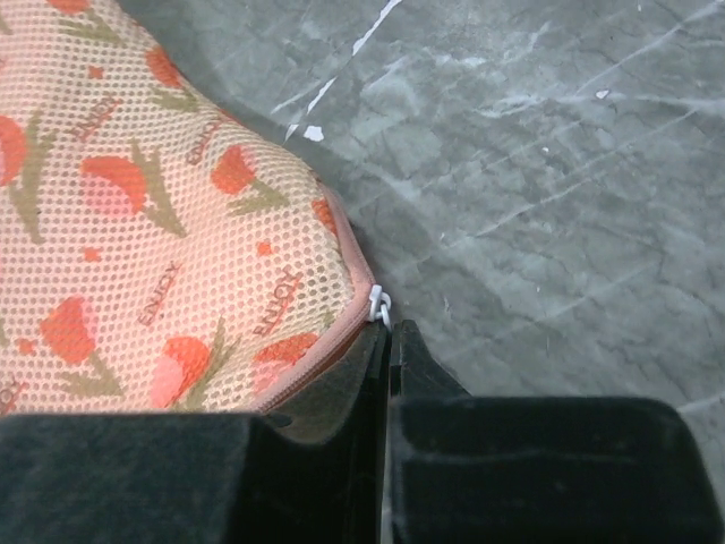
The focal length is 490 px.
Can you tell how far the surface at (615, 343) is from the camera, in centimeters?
14.3cm
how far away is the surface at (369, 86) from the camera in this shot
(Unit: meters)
0.185m
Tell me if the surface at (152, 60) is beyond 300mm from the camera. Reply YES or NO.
NO
